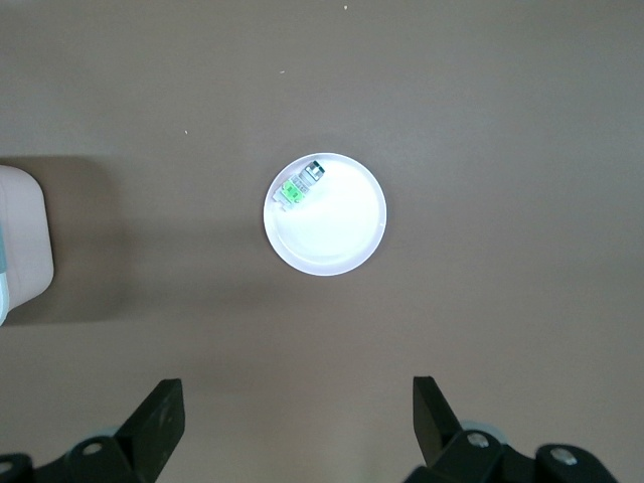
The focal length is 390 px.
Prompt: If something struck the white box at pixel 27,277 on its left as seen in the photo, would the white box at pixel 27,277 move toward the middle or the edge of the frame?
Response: the middle

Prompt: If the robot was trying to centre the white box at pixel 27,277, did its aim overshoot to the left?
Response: no

